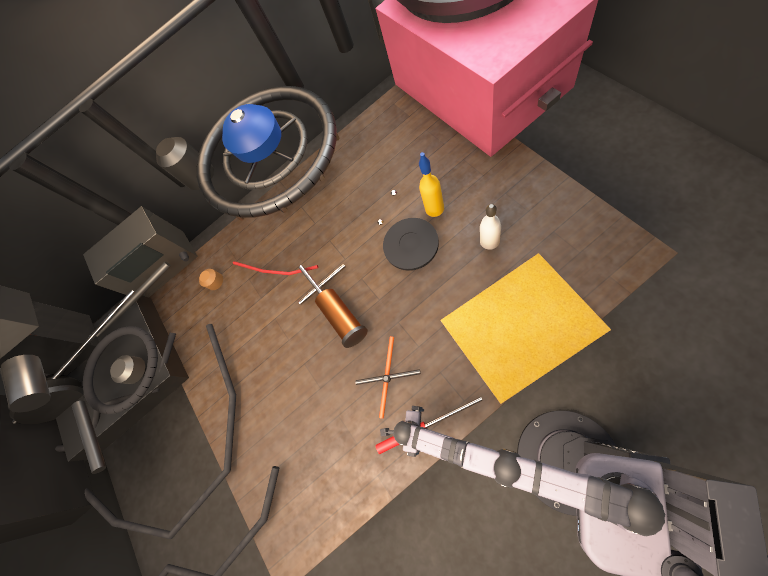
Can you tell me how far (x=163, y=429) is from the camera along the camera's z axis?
249.5 cm

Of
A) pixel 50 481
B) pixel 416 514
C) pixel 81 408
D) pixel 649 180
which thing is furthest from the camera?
pixel 649 180

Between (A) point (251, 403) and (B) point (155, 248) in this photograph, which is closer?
(A) point (251, 403)

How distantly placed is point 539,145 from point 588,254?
132.0 cm

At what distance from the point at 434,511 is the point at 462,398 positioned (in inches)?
36.06

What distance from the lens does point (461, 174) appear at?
174.6cm

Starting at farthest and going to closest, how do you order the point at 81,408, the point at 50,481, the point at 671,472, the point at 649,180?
the point at 649,180
the point at 50,481
the point at 81,408
the point at 671,472

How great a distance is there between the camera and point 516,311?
1.467 metres

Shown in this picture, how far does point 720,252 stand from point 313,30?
2.794 m

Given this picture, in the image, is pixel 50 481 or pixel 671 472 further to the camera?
pixel 50 481

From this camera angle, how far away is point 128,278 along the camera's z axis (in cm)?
181.4

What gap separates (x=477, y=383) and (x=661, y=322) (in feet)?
4.127

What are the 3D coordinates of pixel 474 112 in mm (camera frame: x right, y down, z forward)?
(396, -768, 1585)

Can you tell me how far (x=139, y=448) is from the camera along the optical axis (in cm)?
249.4

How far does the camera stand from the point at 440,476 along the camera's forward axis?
6.491 feet

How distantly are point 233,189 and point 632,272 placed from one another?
2.722m

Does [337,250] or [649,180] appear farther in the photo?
[649,180]

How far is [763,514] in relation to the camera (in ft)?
5.285

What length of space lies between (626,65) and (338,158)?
200.3 cm

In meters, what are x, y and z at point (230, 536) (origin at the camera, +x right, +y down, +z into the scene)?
(-0.913, 1.479, 2.154)

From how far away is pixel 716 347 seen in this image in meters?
1.853

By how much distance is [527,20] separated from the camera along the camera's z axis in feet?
4.623

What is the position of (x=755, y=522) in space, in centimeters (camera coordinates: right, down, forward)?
(76.9, 48.6, 75.0)
